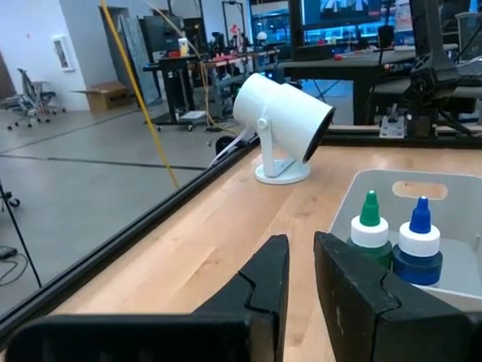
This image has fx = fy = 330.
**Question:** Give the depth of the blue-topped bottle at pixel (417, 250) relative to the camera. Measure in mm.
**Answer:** From where the picture was taken, the blue-topped bottle at pixel (417, 250) is about 228 millimeters away.

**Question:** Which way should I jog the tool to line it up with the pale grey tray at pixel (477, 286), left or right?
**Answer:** With the gripper as reference, the pale grey tray sits to the right.

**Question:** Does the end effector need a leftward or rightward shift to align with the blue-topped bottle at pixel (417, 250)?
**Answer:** The blue-topped bottle at pixel (417, 250) is positioned to the gripper's right.

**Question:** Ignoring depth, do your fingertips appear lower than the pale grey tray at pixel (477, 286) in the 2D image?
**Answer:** No.

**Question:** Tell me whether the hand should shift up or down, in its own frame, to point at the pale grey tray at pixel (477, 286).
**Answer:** In the gripper frame, pointing straight at the pale grey tray at pixel (477, 286) requires the gripper to move down.

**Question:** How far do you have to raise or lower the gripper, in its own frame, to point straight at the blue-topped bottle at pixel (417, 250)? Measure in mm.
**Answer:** In the eye-in-hand camera, the up/down gap between the gripper's aim and the blue-topped bottle at pixel (417, 250) is 66 millimeters down.

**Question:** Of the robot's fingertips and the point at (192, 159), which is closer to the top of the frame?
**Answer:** The point at (192, 159) is closer to the top edge than the robot's fingertips.

